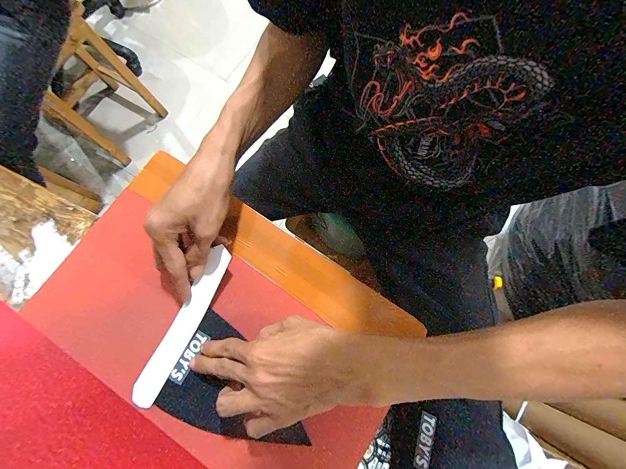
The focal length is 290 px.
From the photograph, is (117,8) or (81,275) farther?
(117,8)

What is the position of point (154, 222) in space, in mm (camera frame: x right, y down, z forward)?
(-139, -10, 257)

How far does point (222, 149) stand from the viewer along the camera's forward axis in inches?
10.60

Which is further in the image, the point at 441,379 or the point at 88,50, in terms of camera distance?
the point at 88,50

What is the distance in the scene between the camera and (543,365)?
20.3 cm

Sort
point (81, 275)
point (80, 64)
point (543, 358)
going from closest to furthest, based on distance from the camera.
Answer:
point (543, 358)
point (81, 275)
point (80, 64)

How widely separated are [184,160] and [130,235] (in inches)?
45.72

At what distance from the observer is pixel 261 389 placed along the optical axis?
24.1cm

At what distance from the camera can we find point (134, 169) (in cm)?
134.4

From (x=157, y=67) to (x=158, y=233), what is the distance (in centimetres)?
159.1

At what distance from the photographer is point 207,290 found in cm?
31.0

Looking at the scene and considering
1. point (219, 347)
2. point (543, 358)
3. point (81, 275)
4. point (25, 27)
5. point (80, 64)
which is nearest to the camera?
point (543, 358)

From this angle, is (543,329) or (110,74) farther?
(110,74)

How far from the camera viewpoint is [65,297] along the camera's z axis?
32.2 centimetres

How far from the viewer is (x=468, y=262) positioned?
1.063ft

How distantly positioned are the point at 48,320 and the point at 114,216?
5.01 inches

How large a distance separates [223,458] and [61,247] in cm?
40.0

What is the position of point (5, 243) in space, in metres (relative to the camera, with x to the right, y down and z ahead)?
(-0.484, 0.013, 0.463)

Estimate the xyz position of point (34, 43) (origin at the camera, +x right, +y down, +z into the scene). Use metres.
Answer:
(-0.727, -0.498, 0.767)

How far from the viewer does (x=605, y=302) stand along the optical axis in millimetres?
219

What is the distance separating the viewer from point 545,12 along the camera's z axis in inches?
10.41

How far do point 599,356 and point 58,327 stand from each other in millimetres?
477

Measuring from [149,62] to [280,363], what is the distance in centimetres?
174.0
